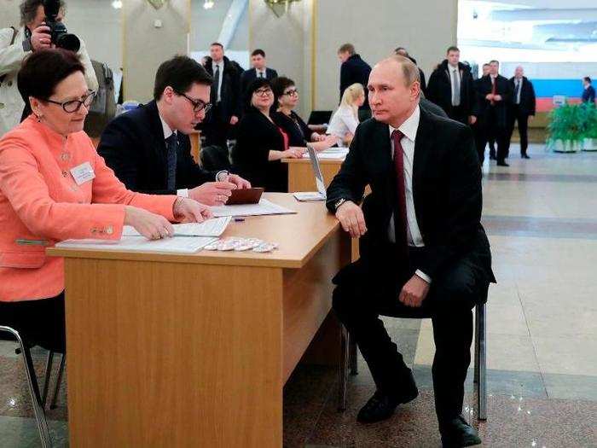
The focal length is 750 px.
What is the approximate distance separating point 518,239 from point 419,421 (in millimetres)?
3584

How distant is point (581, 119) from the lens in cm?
1506

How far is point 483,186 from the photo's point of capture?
30.6 feet

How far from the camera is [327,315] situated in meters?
3.18

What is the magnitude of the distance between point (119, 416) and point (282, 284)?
0.58 m

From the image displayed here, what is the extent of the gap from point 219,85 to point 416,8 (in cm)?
375

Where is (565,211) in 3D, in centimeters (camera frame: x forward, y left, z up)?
(734, -261, 12)

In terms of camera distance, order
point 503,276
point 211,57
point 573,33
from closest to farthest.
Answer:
point 503,276 → point 211,57 → point 573,33

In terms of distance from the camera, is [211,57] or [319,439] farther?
[211,57]

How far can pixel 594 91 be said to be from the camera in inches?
643

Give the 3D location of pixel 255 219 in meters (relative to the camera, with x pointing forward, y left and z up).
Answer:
(2.49, 0.14, 0.01)

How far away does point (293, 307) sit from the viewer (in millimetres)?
2256

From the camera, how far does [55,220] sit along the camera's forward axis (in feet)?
6.37

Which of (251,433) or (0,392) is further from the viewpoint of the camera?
(0,392)

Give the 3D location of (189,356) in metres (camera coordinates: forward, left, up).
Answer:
(1.96, 0.28, -0.34)

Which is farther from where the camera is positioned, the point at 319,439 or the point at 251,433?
the point at 319,439

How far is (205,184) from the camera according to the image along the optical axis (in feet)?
8.80

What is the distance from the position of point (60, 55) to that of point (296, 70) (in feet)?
34.9

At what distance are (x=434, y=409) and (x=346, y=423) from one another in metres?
0.35

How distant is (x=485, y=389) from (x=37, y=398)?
59.6 inches

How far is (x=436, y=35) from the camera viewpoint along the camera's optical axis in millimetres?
11875

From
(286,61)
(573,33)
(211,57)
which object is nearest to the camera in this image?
(211,57)

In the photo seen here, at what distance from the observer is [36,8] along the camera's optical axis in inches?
153
